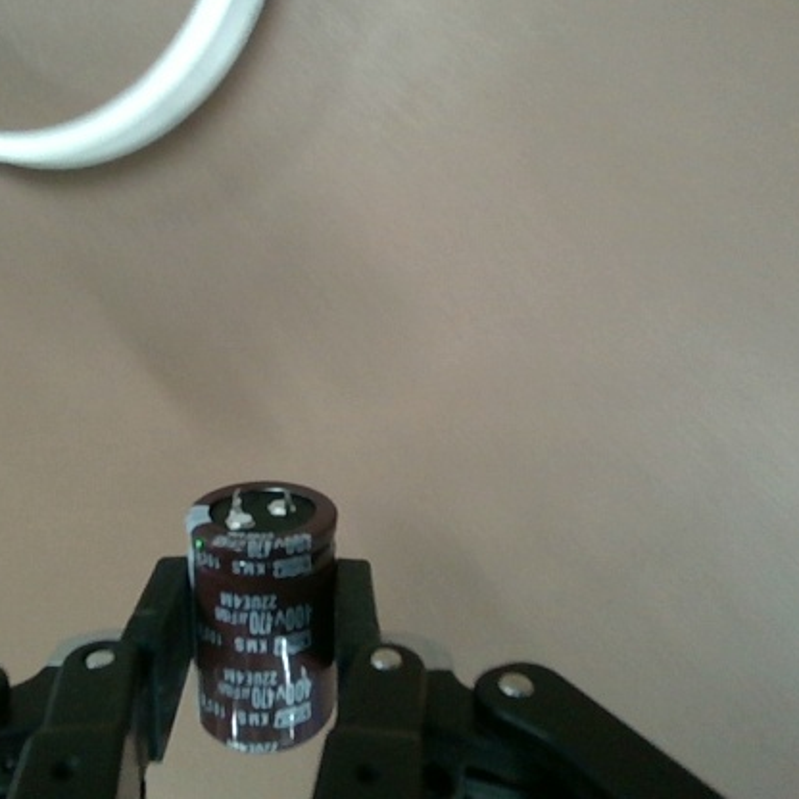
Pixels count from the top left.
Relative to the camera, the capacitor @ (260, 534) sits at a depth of 13 centimeters.
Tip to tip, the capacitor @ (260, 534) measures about 5 centimeters.
